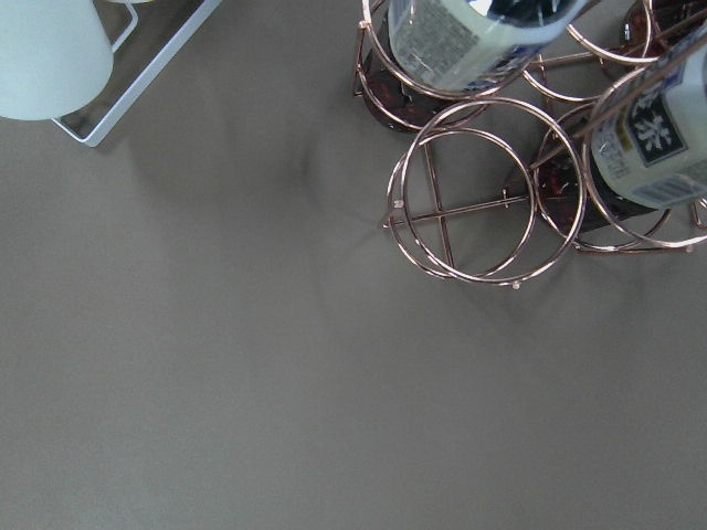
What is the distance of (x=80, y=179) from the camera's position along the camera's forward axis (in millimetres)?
345

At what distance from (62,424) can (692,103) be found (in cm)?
39.5

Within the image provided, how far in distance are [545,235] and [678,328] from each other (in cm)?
11.7

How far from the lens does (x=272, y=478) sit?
1.145 ft

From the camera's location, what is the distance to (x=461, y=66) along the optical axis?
21.8 centimetres

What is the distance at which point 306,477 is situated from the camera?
0.350 metres

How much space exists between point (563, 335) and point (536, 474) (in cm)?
9.9

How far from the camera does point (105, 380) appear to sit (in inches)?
13.59

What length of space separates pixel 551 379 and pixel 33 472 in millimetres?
358

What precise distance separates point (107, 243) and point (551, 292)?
1.001 feet

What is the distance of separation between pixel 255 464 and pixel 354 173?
20.9 centimetres

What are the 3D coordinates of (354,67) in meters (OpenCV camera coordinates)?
(0.000, -0.136, 0.348)

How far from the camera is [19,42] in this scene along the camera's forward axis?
215 mm

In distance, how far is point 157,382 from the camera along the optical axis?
34.6 cm

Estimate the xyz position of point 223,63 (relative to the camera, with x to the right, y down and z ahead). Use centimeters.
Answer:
(-8.9, -13.9, 35.0)

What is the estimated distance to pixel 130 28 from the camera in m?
0.342

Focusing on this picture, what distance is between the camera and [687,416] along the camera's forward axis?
0.361 m

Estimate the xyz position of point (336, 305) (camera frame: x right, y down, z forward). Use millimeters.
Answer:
(-12, 25, 352)
